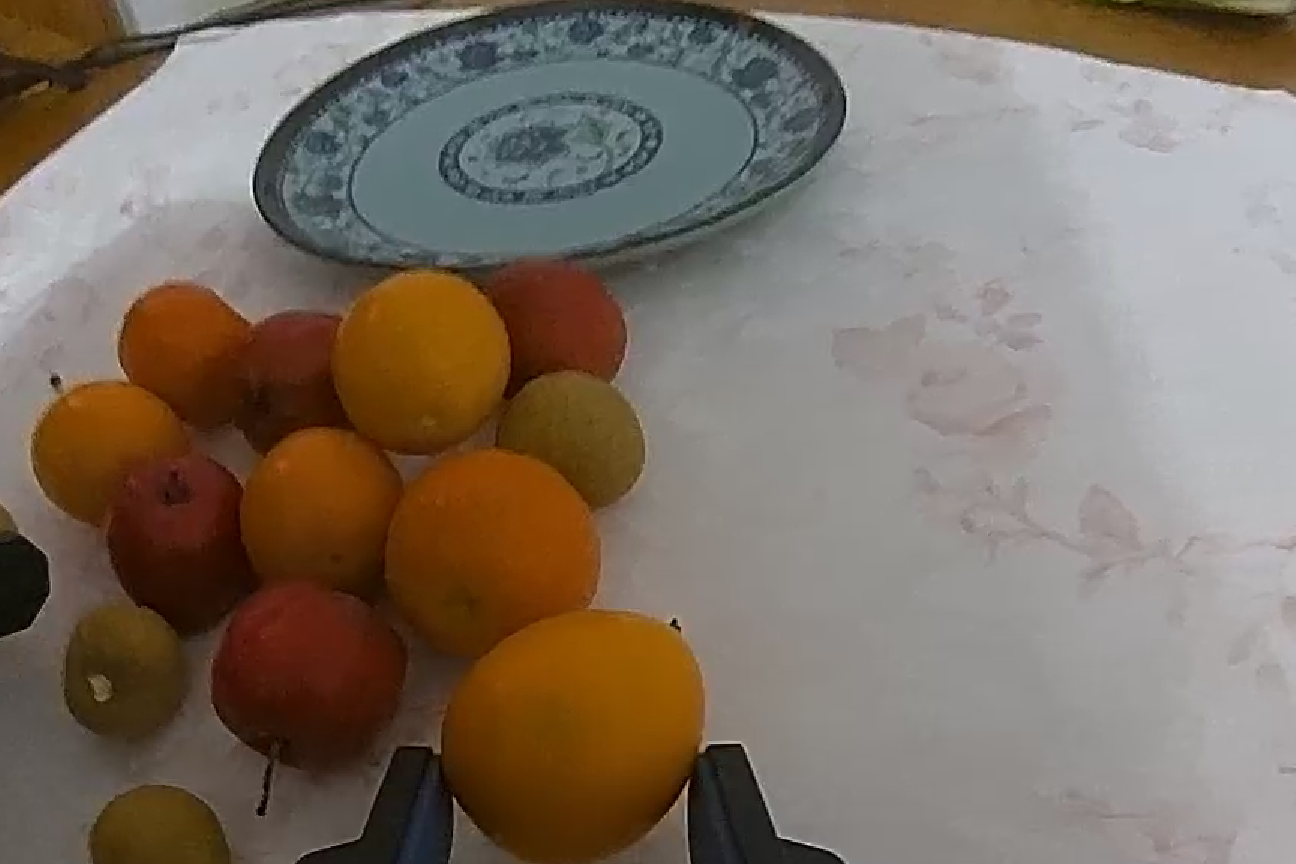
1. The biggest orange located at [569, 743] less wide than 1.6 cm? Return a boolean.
false
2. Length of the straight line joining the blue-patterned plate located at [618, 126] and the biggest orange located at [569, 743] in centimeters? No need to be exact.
22 cm
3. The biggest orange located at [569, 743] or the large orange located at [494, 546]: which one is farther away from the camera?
the large orange
